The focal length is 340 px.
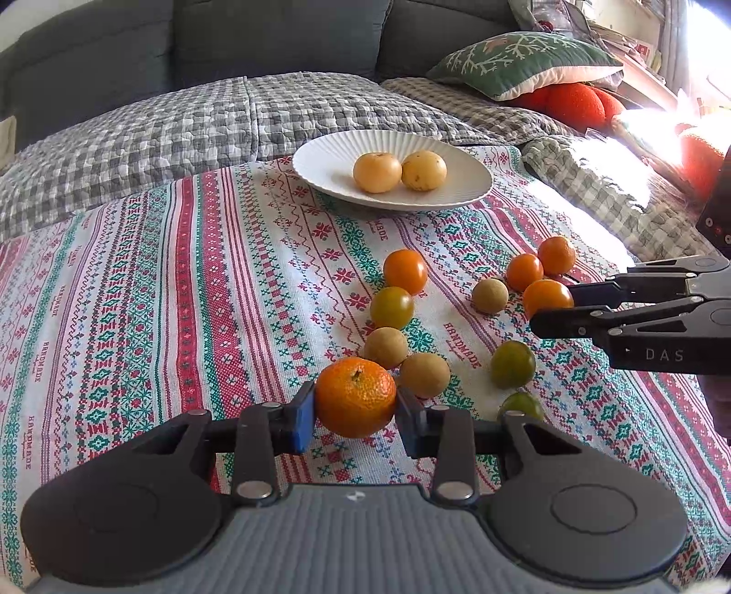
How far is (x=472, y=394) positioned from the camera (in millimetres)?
197

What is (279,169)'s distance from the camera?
1.247ft

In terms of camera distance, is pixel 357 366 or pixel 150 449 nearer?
pixel 150 449

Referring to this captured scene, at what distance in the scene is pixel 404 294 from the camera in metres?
0.22

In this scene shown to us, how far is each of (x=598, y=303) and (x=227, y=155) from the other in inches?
16.74

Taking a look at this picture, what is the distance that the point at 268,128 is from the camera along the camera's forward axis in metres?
0.40

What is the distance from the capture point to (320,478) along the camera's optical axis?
0.15 metres

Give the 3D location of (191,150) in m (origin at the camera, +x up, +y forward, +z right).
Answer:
(0.206, 0.361, -0.208)

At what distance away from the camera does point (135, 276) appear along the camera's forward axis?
250 mm

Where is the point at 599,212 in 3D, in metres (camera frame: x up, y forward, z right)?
(0.139, 0.368, 0.339)

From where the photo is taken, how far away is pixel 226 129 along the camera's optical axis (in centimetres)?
37.8

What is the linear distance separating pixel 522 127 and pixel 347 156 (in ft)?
1.07

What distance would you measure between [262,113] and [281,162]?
0.10 meters

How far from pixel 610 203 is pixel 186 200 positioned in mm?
542

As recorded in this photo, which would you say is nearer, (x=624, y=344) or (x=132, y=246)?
(x=624, y=344)

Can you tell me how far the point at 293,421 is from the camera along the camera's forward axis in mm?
105

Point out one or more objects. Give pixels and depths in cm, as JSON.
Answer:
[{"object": "mandarin", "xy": [355, 396], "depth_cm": 13.4}]
